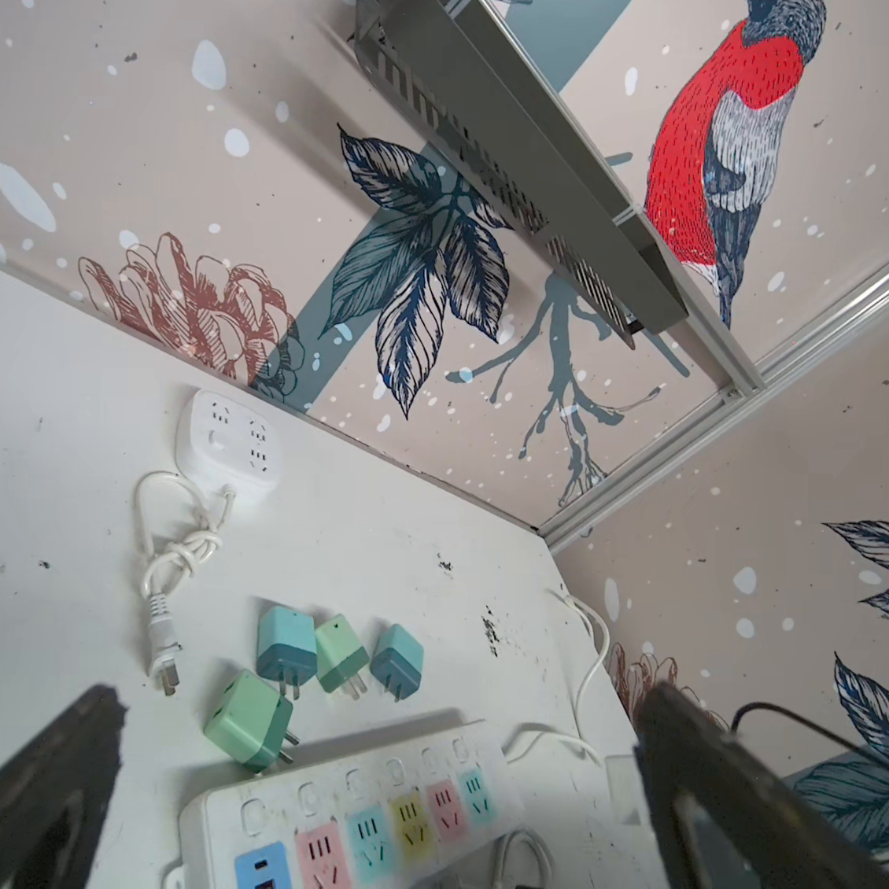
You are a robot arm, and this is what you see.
1. Is the gripper going to be short of the white power strip at x=372, y=818 even after moving 2.4 in in the direction it points? Return a boolean.
True
2. In the wrist cam, what up/down offset separates the end effector's pointing axis from the white power strip at x=372, y=818? Reply in plain English.
You need 11.9 in down.
3. how far to the teal plug at x=288, y=631 from the fingertips
Reply in plain English.
Around 13.4 in to the teal plug at x=288, y=631.
